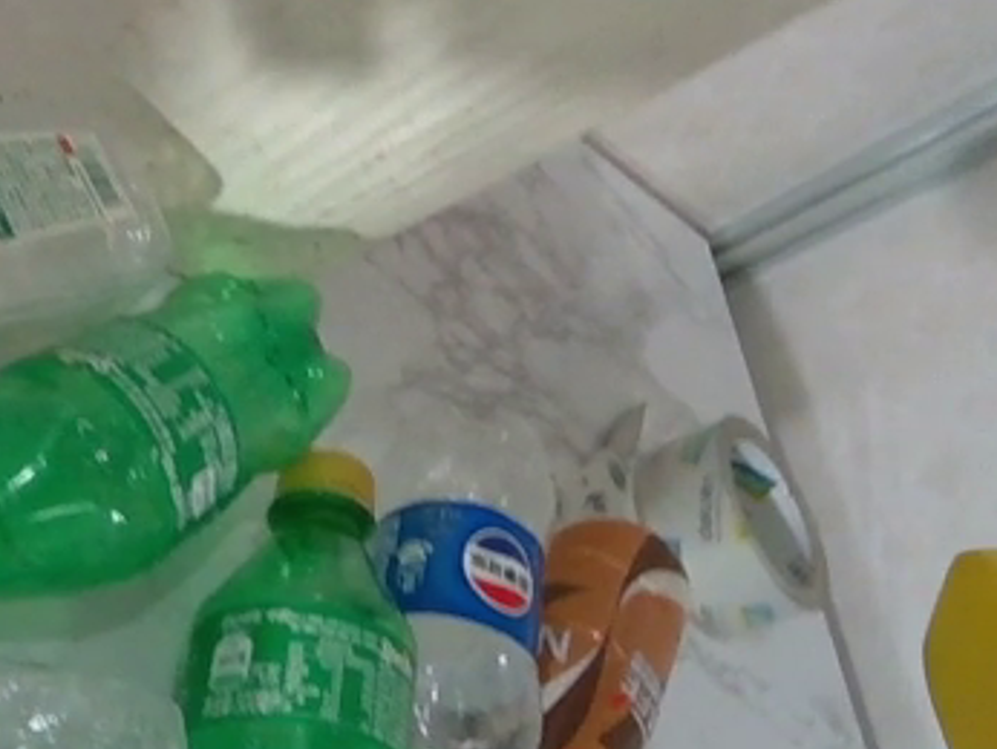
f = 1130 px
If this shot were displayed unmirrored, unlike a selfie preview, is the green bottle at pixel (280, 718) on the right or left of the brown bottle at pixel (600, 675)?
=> left
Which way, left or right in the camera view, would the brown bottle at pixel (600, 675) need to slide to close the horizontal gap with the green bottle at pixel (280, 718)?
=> left
